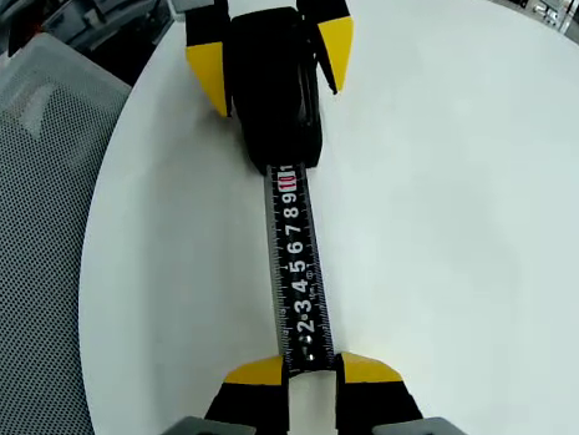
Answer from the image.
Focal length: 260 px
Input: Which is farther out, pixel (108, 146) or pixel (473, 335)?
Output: pixel (108, 146)
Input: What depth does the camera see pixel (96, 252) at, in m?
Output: 0.168 m
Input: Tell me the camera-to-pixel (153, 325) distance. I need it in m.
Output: 0.140 m
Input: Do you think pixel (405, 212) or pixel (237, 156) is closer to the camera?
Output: pixel (405, 212)
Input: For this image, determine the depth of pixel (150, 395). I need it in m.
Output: 0.123 m
